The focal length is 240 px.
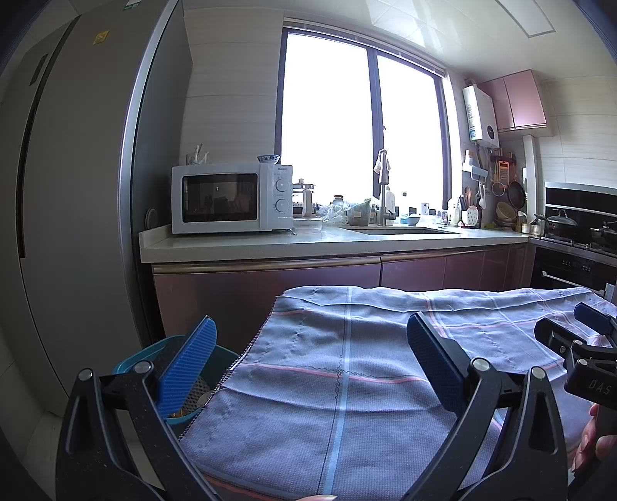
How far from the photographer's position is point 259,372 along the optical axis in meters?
0.244

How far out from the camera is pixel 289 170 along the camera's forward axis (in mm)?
842

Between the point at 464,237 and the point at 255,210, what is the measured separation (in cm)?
90.5

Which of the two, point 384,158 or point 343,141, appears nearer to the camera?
point 384,158

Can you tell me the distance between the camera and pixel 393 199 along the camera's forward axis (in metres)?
1.357

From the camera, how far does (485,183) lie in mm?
1589

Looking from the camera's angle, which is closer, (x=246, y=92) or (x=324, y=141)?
(x=246, y=92)

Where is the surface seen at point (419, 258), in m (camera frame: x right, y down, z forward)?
(0.405, 0.034, 0.822)

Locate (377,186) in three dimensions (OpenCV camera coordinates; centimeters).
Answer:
(43.6, -40.9, 148.1)

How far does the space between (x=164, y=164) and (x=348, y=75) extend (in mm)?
1324

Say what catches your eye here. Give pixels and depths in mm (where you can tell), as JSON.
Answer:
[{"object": "cloth-covered table", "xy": [347, 370], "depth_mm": 248}, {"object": "microwave", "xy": [231, 199], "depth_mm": 788}, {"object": "sink", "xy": [401, 230]}, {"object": "window", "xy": [362, 134]}, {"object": "fridge", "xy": [77, 193]}, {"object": "counter", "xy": [308, 242], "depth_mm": 694}]

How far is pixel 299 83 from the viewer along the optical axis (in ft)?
4.068

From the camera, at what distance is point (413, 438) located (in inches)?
5.76

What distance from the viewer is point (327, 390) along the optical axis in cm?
22.2

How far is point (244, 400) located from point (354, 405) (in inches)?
4.38

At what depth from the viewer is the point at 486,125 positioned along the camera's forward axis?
1419 millimetres

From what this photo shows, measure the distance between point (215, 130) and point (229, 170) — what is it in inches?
18.84
